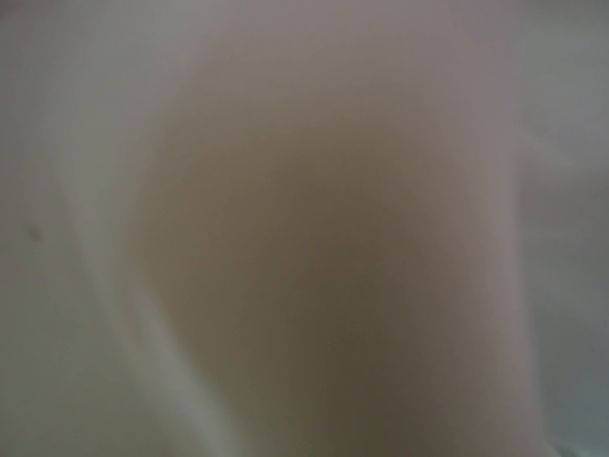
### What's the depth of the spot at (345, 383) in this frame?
11.3 centimeters

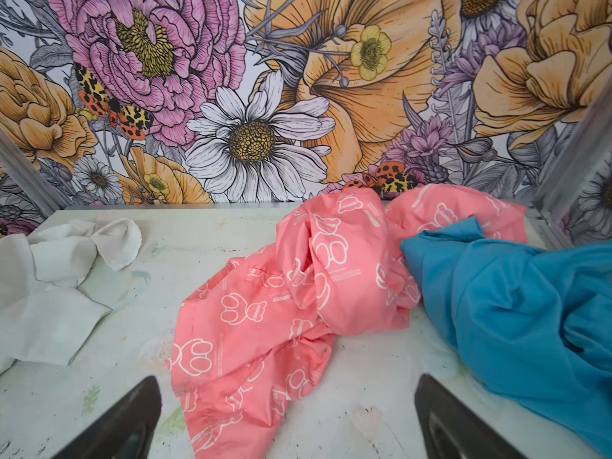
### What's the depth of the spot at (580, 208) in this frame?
48.3 centimeters

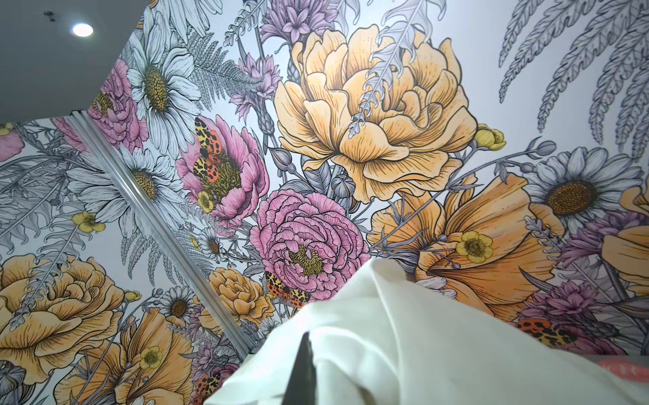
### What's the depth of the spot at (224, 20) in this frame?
43.2 centimeters

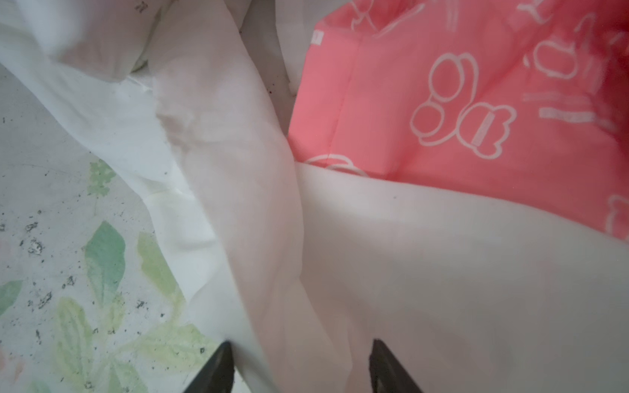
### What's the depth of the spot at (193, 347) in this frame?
15.7 centimeters

